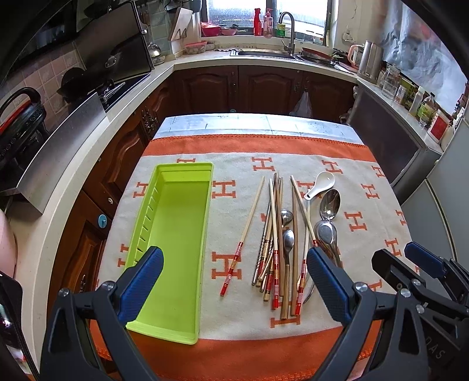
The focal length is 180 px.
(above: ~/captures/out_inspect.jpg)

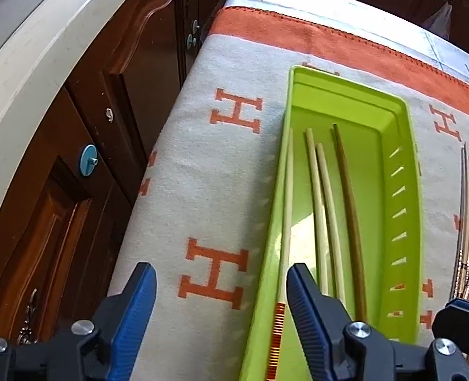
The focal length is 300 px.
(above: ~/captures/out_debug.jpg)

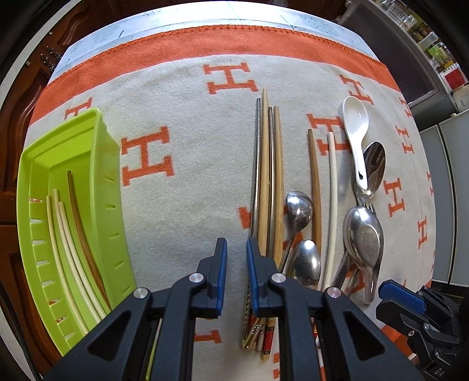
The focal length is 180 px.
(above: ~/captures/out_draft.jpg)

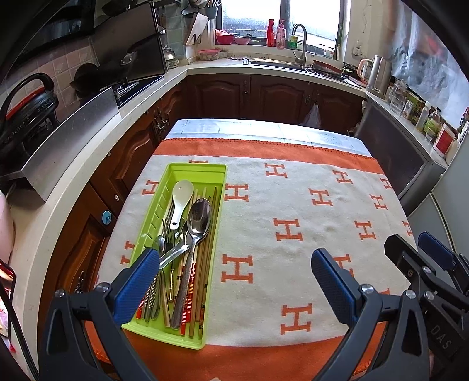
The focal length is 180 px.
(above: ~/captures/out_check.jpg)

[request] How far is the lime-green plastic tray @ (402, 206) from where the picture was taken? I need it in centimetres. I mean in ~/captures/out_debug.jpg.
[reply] 22.6
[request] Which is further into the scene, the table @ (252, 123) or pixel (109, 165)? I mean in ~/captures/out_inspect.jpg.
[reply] table @ (252, 123)
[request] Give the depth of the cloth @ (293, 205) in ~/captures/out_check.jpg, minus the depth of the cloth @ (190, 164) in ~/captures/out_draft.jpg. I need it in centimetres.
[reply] 19.6
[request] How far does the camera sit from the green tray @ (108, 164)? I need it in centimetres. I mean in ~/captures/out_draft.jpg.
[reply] 10.8
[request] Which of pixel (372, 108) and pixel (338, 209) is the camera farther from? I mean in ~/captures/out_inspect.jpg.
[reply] pixel (372, 108)
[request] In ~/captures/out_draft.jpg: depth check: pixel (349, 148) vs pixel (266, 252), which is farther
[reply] pixel (349, 148)
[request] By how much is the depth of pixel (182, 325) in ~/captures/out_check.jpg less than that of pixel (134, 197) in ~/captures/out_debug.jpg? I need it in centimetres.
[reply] 29.9
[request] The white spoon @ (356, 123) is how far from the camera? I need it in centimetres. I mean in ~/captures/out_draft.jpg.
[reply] 15.2
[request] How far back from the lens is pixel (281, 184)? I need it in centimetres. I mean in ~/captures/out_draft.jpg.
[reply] 14.0
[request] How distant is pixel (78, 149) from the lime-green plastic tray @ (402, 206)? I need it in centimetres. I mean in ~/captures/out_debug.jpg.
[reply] 31.8
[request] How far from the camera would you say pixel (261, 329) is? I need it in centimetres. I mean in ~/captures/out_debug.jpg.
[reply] 19.9
